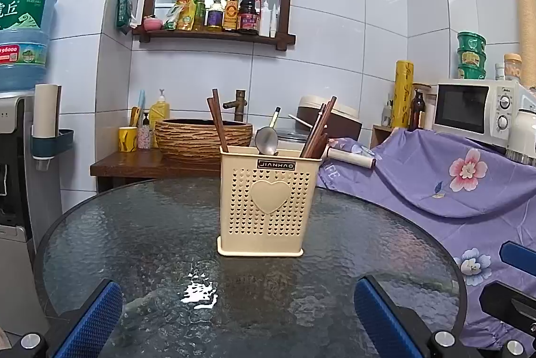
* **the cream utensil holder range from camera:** 411 mm
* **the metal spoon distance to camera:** 412 mm
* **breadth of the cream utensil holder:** 133 mm
